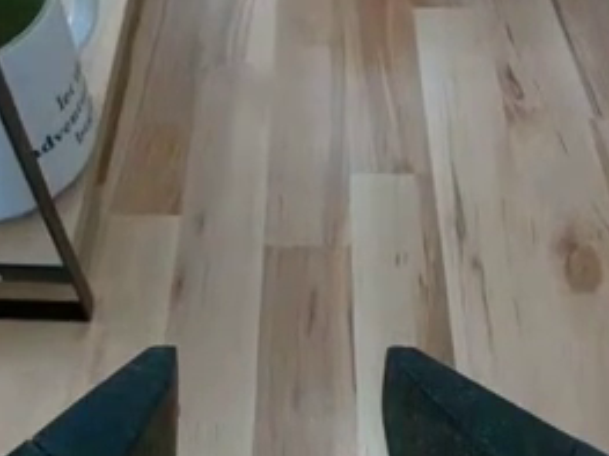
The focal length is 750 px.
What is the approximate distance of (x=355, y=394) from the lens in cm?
33.0

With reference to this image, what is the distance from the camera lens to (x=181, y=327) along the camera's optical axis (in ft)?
1.144

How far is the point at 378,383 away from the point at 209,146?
0.545 feet

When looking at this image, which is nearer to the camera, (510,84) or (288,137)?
(288,137)

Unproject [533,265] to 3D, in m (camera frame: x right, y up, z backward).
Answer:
(0.109, -0.018, -0.376)

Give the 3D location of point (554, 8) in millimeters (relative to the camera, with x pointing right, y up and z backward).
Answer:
(157, 139, -500)

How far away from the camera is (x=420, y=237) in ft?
1.261

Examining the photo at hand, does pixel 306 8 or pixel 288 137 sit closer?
pixel 288 137

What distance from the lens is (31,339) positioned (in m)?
0.341

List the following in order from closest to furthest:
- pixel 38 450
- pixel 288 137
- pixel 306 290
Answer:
1. pixel 38 450
2. pixel 306 290
3. pixel 288 137

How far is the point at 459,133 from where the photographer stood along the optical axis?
43.0 centimetres

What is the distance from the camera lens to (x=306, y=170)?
16.18 inches

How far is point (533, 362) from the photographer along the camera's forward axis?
342 millimetres

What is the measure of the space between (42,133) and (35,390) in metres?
0.116

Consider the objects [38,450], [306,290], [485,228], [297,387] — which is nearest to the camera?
[38,450]

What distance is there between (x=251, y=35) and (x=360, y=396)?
0.254 meters

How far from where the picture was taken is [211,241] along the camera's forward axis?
379 millimetres

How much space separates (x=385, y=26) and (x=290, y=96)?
87 millimetres

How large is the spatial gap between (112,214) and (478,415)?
0.329 meters

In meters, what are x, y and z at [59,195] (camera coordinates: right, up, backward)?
(-0.111, 0.015, -0.328)

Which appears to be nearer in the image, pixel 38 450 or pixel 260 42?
pixel 38 450

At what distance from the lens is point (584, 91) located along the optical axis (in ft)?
1.480

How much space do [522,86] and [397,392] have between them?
38.4 centimetres
